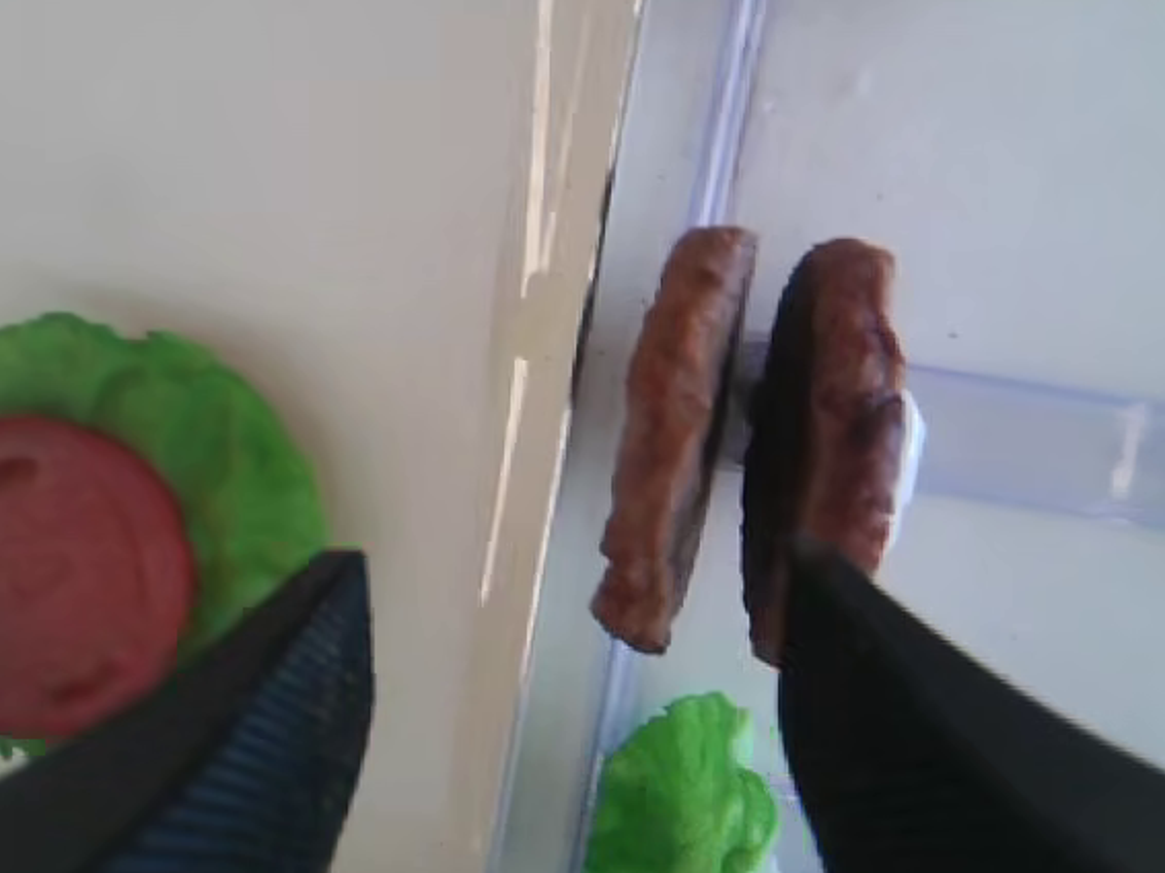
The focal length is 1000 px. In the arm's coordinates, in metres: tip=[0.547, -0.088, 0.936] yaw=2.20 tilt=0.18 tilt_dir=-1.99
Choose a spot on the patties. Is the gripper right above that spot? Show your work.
Patties: at (669, 433)
Spot straight below the gripper: (604, 474)
Error right in the picture ≈ 0.012 m
Error up in the picture ≈ 0.008 m
Picture right, in the arm's axes = (cos(yaw), sin(yaw)) = (cos(2.20), sin(2.20)) = (-0.589, 0.808)
Picture up, in the arm's axes = (-sin(yaw), cos(yaw)) = (-0.808, -0.589)
Move = error right * picture right + error up * picture up = 0.012 * (-0.589, 0.808) + 0.008 * (-0.808, -0.589) = (-0.014, 0.005) m
Goal = tip + move = (0.547, -0.088) + (-0.014, 0.005) = (0.533, -0.083) m
Length of the move = sqrt((-0.014)^2 + 0.005^2) = 0.015 m
Lined up (within 0.02 m)? 0.015 < 0.02, so yes
